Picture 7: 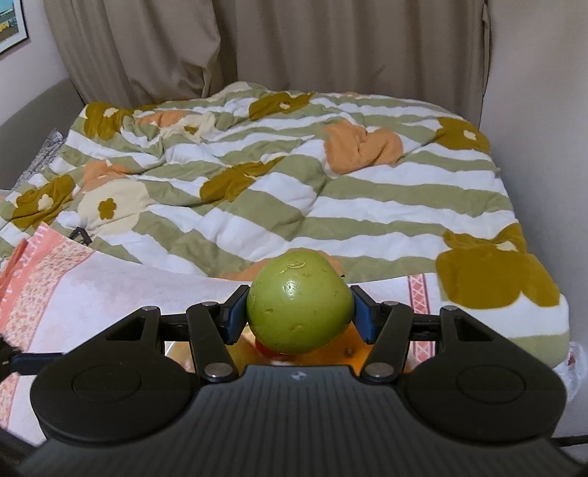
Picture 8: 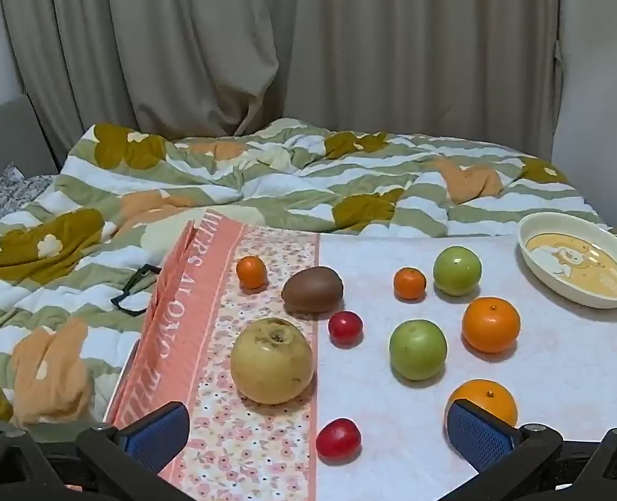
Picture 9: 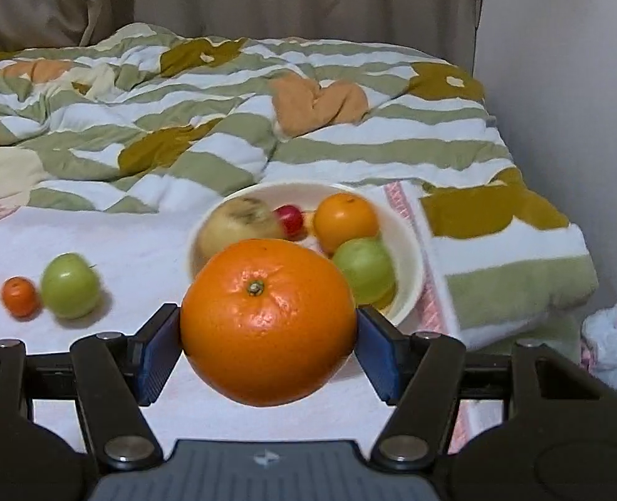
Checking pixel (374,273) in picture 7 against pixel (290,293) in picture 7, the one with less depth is pixel (290,293) in picture 7.
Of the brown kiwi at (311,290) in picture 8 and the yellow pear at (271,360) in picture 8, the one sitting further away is the brown kiwi.
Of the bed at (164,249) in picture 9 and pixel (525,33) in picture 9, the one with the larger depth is pixel (525,33) in picture 9.
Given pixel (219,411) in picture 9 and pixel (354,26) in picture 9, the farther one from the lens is pixel (354,26) in picture 9.
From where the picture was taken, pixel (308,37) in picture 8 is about 1347 millimeters away.
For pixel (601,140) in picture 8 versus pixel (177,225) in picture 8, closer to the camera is pixel (177,225) in picture 8.
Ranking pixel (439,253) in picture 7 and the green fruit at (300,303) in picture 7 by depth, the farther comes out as pixel (439,253) in picture 7.
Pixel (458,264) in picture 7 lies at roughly 366 millimeters from the camera.
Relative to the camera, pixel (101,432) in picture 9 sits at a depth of 62 millimeters.
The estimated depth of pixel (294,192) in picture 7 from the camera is 584 millimeters.
